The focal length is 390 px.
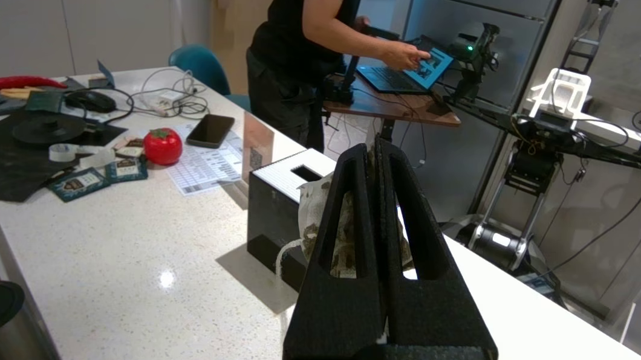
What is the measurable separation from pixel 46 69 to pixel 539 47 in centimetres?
227.8

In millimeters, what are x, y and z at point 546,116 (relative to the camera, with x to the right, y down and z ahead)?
(760, -215, 1258)

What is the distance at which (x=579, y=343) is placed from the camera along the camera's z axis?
566 millimetres

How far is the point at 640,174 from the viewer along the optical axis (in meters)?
1.315

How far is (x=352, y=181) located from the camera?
117 mm

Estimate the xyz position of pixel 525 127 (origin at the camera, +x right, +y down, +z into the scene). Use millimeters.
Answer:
(690, -178, 1263)

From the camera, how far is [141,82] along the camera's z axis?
119.8cm

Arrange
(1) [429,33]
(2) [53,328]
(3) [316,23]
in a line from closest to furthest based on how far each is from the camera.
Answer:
(2) [53,328], (3) [316,23], (1) [429,33]

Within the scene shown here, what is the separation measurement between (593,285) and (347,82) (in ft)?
4.286

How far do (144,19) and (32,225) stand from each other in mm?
1859

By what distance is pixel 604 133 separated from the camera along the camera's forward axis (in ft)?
4.335

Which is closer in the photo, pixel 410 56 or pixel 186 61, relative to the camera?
pixel 410 56

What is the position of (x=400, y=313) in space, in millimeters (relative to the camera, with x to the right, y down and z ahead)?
(15, 25, 73)

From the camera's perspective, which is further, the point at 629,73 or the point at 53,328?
the point at 629,73

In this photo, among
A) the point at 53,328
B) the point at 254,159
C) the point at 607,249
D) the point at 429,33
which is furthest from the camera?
the point at 429,33

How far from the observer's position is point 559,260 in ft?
5.253

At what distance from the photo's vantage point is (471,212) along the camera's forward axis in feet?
5.802

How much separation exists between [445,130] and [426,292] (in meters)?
1.758

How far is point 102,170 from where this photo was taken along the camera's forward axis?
789 millimetres

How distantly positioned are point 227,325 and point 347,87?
103.5 cm

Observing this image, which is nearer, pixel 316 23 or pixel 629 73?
pixel 316 23

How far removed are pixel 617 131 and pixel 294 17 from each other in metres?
1.193

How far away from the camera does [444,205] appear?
73.16 inches
